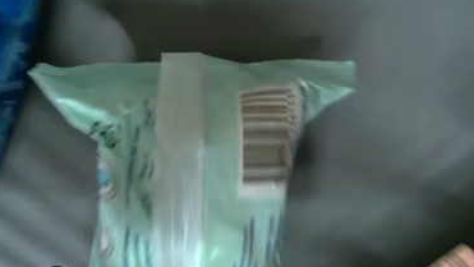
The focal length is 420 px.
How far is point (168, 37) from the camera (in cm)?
13.4
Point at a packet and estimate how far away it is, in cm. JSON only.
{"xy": [194, 119], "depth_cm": 10.3}
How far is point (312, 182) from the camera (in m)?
0.152
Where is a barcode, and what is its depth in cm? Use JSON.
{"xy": [271, 104], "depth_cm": 10.4}
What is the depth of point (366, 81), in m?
0.138
